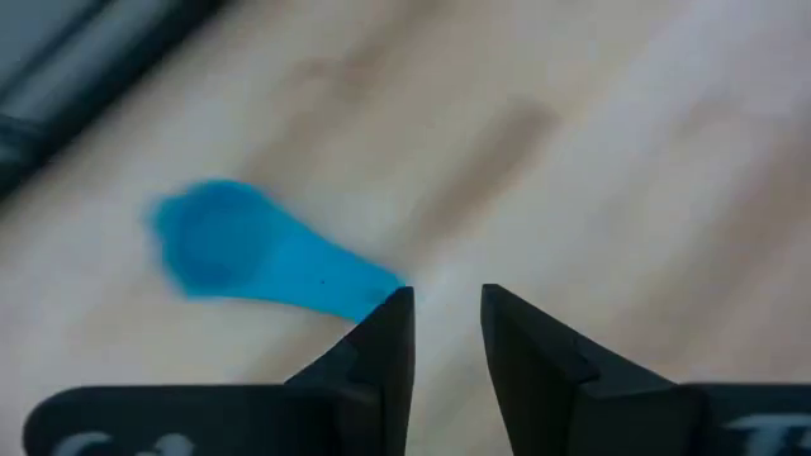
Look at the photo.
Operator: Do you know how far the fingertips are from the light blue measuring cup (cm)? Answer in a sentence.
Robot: The Euclidean distance from the gripper fingertips to the light blue measuring cup is 13.4 cm.
